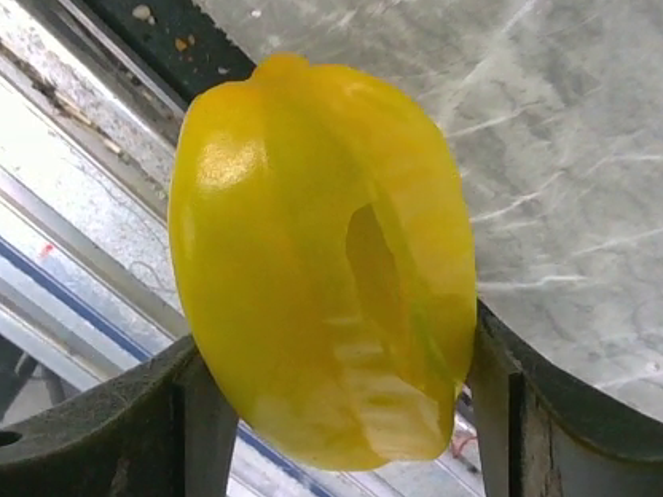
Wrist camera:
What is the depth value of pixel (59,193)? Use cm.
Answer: about 17.6 centimetres
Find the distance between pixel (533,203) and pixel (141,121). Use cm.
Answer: about 10.4 centimetres
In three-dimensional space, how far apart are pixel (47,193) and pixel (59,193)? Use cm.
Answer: about 0.4 centimetres
